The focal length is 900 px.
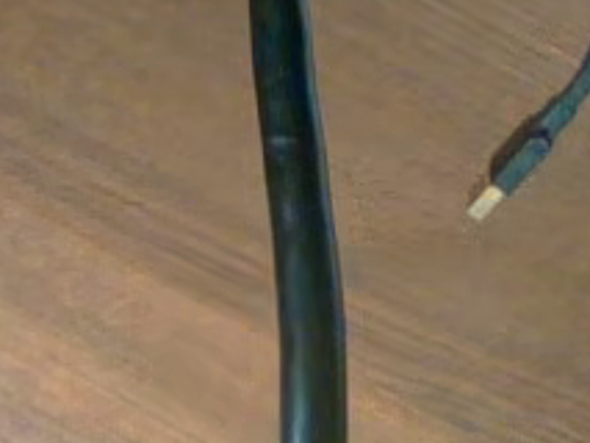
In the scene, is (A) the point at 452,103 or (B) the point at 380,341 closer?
(B) the point at 380,341

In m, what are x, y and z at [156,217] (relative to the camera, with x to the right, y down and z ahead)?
(-0.066, -0.002, 0.439)

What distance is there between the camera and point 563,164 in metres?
0.447

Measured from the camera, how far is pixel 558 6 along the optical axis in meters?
0.467

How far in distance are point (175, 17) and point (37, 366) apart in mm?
186

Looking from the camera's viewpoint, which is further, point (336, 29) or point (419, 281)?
point (336, 29)

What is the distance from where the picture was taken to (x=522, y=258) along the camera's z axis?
17.16 inches

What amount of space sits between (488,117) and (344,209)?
88mm

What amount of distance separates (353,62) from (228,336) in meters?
0.152

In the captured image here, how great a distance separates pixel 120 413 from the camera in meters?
0.418

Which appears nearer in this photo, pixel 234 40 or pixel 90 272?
pixel 90 272

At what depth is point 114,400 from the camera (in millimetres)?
419

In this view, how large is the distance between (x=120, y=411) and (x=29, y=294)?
70 mm

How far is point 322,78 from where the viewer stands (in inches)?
17.96

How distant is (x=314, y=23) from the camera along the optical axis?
0.463m

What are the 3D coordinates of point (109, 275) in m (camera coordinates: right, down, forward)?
(-0.088, 0.026, 0.432)

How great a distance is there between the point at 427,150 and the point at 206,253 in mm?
121

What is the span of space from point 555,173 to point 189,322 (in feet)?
0.638

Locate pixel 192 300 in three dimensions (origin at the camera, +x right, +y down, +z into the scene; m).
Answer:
(-0.048, 0.037, 0.430)

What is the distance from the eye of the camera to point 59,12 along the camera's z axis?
463 mm

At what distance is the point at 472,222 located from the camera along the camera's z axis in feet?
1.443
